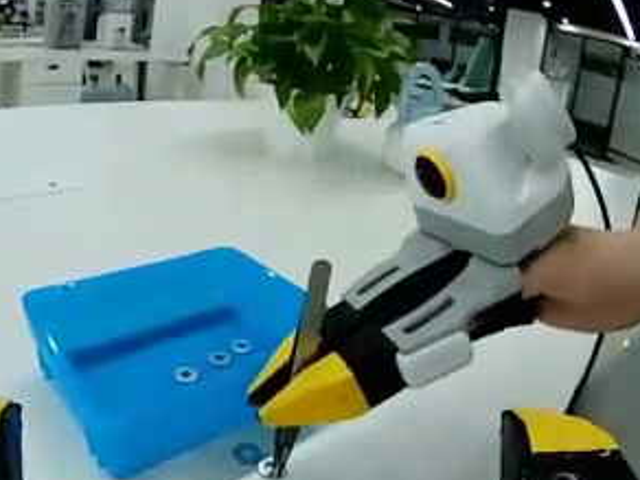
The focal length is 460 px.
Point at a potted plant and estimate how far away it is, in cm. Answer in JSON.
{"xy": [312, 53], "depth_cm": 68.7}
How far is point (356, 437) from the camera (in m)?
0.25
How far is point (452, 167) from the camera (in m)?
0.19
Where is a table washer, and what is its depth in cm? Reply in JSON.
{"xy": [272, 459], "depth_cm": 21.3}
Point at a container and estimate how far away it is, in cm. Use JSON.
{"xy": [117, 334], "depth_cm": 29.6}
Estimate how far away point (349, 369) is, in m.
0.18
